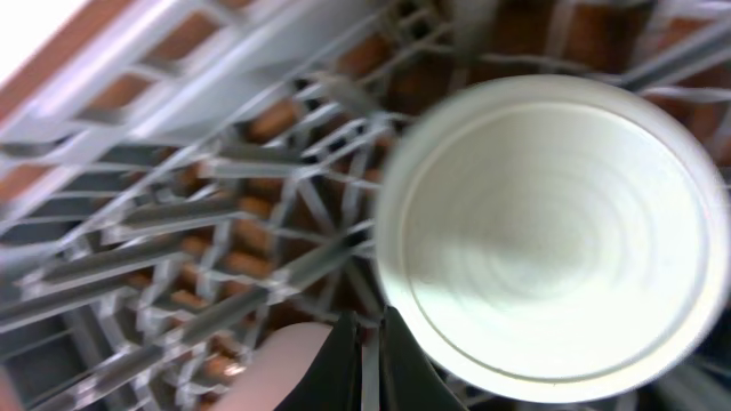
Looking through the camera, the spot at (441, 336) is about 4.6 in away.
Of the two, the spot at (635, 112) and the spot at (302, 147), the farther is the spot at (302, 147).
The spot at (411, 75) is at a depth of 7.7 in.
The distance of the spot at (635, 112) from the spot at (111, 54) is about 6.9 in.
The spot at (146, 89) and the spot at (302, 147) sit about 3.1 in from each other.
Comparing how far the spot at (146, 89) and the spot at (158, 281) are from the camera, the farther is the spot at (158, 281).
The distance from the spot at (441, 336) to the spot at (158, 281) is 7.8 in.
